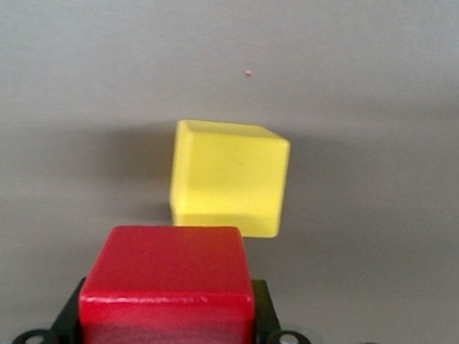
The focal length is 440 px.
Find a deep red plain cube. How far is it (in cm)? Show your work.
Pixel: (167, 295)
Edge pixels: (80, 314), (254, 314)
Size in the image = 254 - 80 = 174 px
True size ≈ 4.9 cm
Depth = focal length * true size / size in the image = 440 * 4.9 / 174 = 12.4 cm
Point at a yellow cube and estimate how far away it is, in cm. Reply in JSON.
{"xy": [230, 166], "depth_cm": 18.9}
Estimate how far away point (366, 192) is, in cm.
25.6
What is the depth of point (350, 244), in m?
0.261
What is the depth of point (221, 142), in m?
0.186
